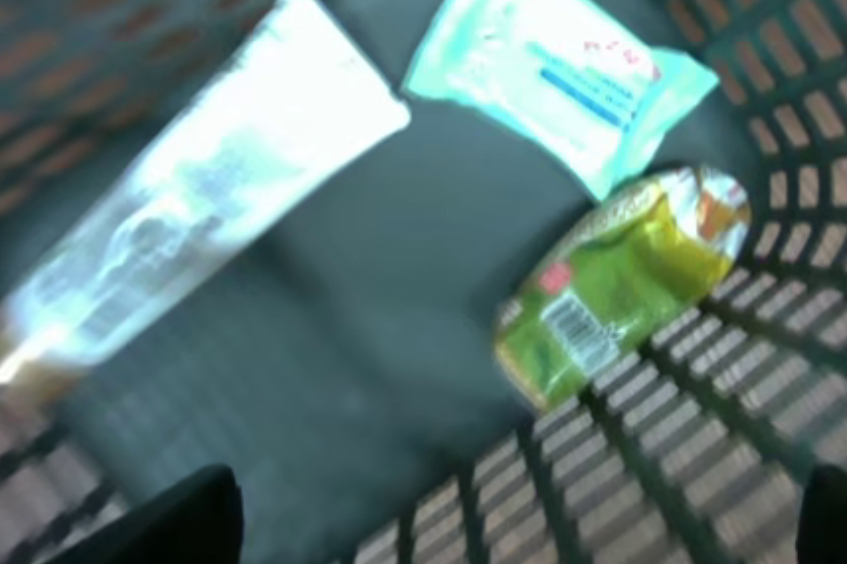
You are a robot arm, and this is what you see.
### In the eye-in-hand camera, how far vertically is the pale green packet from the gripper's approach line in cm? Roughly is fine.
The pale green packet is 3 centimetres up.

### How far does the pale green packet sit to either side of the jaws in cm? Roughly is fine.
Close to 1 centimetre right.

### Would moving the gripper 50 centimetres in its pointing direction leave it still before the pale green packet?
no

